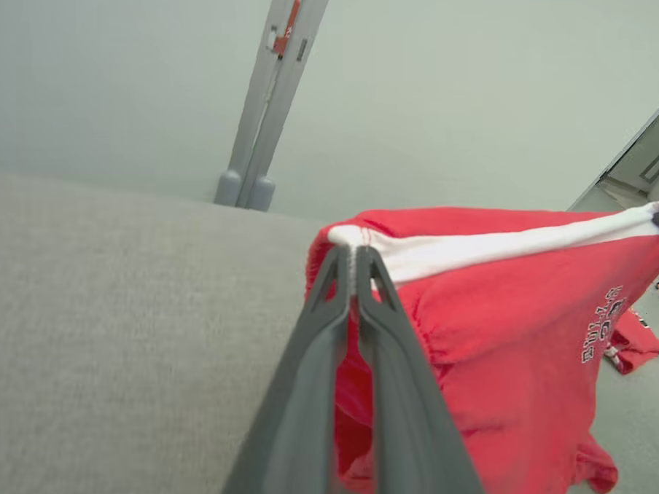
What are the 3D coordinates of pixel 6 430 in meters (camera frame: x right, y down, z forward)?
(-0.159, 0.091, 0.174)

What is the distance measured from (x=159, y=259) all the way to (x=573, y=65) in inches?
34.57

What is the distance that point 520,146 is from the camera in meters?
0.834

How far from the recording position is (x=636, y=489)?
29.8 centimetres

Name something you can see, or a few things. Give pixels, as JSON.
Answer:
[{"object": "garment", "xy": [504, 351]}]

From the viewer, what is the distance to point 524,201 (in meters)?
0.974

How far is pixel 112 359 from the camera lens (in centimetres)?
21.8

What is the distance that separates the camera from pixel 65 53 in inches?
19.03

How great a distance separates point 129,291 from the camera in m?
0.257

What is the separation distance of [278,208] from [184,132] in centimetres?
24.1

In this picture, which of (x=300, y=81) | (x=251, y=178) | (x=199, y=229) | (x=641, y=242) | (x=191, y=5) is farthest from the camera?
(x=251, y=178)

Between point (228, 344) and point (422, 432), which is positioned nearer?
point (422, 432)

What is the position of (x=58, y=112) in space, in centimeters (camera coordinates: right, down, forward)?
(-40.9, -20.3, 53.1)

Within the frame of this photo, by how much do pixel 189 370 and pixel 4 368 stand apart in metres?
0.097

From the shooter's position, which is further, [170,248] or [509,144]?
[509,144]

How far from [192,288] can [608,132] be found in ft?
3.566

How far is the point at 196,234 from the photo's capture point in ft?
1.089

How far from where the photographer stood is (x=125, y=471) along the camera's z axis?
0.180m
